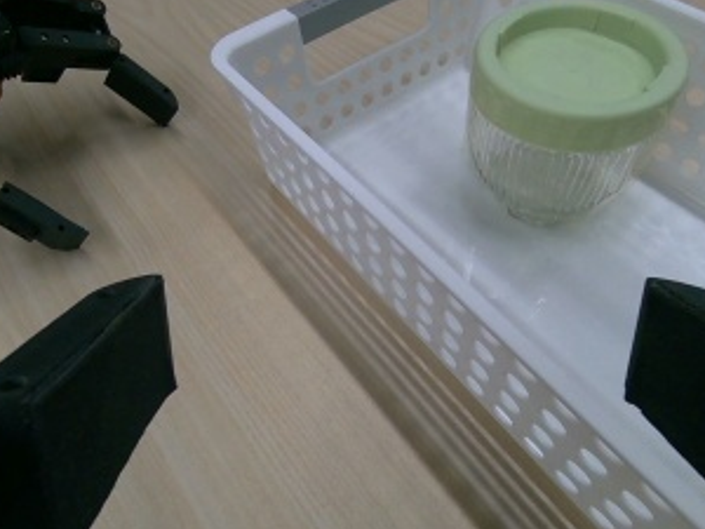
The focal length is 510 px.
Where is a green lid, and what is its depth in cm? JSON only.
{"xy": [579, 67], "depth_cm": 20.7}
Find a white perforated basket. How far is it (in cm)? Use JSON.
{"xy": [513, 295], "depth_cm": 22.4}
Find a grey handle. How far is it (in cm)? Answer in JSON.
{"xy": [313, 12], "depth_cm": 23.1}
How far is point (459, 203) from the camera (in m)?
0.254
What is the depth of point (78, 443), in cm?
6.5
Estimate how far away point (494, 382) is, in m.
0.168
